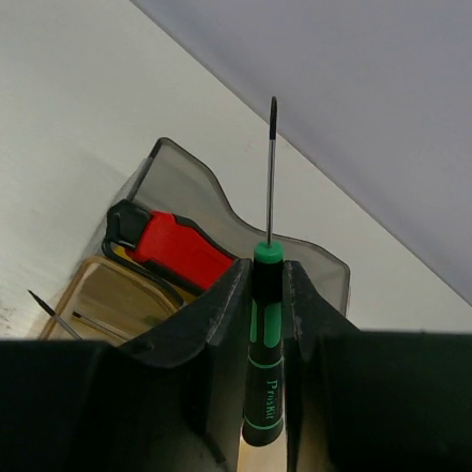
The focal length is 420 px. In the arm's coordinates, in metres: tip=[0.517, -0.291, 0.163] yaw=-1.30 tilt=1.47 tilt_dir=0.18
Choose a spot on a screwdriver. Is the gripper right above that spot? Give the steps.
Screwdriver: pixel (265, 333)
Going straight down, the gripper lands at: (103, 341)
Error right in the picture ≈ 0.002 m
Error up in the picture ≈ -0.022 m
Picture right, in the arm's axes = (cos(yaw), sin(yaw)) = (cos(-1.30), sin(-1.30)) = (0.267, -0.964)
Picture up, in the arm's axes = (-sin(yaw), cos(yaw)) = (0.964, 0.267)
Move = error right * picture right + error up * picture up = 0.002 * (0.267, -0.964) + (-0.022) * (0.964, 0.267) = (-0.021, -0.008) m
Target = tip + move = (0.517, -0.291) + (-0.021, -0.008) = (0.496, -0.299) m
Distance to move = sqrt((-0.021)^2 + (-0.008)^2) = 0.022 m
Lined up (within 0.02 m)? 0.022 >= 0.02, so no
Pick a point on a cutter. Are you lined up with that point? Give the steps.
Cutter: pixel (183, 249)
Going straight down, the gripper lands at: (103, 341)
Error right in the picture ≈ 0.005 m
Error up in the picture ≈ 0.035 m
Picture right, in the arm's axes = (cos(yaw), sin(yaw)) = (cos(-1.30), sin(-1.30)) = (0.267, -0.964)
Picture up, in the arm's axes = (-sin(yaw), cos(yaw)) = (0.964, 0.267)
Move = error right * picture right + error up * picture up = 0.005 * (0.267, -0.964) + 0.035 * (0.964, 0.267) = (0.035, 0.005) m
Target = tip + move = (0.517, -0.291) + (0.035, 0.005) = (0.552, -0.286) m
Distance to move = sqrt(0.035^2 + 0.005^2) = 0.035 m
Lined up (within 0.02 m)? 0.035 >= 0.02, so no
